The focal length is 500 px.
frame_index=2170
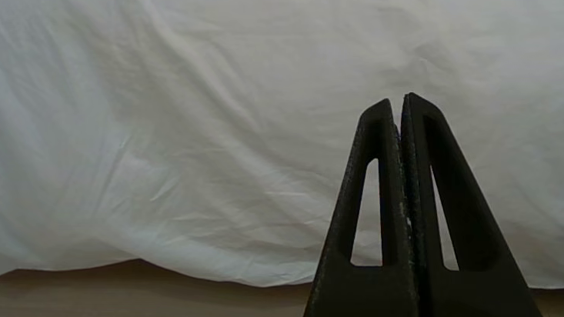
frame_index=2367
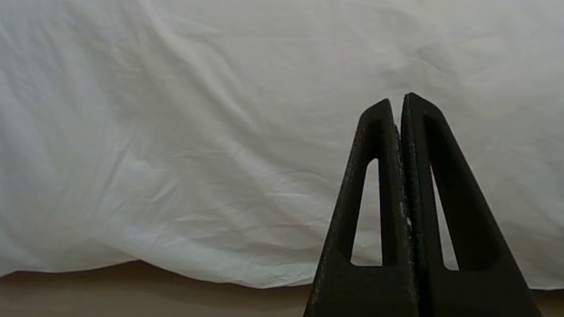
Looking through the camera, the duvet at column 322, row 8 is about 0.522 m away.
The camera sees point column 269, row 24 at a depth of 0.535 m.
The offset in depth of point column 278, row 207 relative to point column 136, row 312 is -0.284 m.
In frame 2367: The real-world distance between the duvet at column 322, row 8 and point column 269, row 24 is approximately 0.059 m.
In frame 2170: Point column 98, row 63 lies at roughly 0.588 m from the camera.
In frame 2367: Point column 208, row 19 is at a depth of 0.547 m.
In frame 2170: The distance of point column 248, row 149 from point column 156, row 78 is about 0.127 m.
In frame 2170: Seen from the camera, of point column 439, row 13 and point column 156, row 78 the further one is point column 156, row 78.
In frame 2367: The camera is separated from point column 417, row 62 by 0.502 m.
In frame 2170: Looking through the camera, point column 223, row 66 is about 0.548 m away.
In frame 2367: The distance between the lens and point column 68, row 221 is 0.671 m.
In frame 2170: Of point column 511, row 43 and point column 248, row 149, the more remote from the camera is point column 248, row 149.
